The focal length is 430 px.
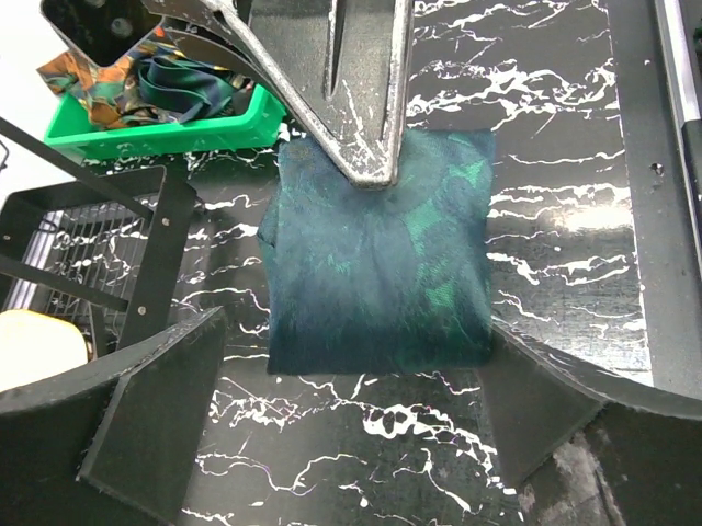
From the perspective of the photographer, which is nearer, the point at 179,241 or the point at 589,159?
the point at 589,159

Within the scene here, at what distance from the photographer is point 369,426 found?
0.34 meters

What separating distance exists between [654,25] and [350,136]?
0.40m

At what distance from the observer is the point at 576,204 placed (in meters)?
0.34

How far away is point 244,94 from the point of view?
46.5 centimetres

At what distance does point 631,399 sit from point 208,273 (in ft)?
1.46

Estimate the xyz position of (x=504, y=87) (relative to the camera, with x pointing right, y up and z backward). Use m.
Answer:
(0.145, 0.173, -0.408)

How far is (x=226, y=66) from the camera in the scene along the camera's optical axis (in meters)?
0.18

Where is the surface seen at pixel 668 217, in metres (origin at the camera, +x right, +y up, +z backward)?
(0.235, 0.037, -0.315)

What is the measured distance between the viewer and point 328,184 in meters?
0.12

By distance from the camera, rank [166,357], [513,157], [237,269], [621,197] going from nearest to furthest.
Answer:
[166,357], [621,197], [513,157], [237,269]

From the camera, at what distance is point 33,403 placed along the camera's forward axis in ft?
0.21

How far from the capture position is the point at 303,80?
0.457 ft

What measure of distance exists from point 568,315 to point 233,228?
1.127 feet

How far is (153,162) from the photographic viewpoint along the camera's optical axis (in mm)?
576

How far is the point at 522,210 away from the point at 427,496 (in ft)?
0.78

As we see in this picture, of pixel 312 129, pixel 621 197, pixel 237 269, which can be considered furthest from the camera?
pixel 237 269

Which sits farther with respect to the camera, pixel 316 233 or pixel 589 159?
pixel 589 159

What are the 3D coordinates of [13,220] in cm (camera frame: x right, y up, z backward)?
(-44.7, 6.1, -55.8)

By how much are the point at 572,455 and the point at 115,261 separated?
56.6 cm

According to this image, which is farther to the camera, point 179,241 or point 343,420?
point 179,241

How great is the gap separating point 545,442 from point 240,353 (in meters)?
0.36

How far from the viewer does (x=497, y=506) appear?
0.958ft
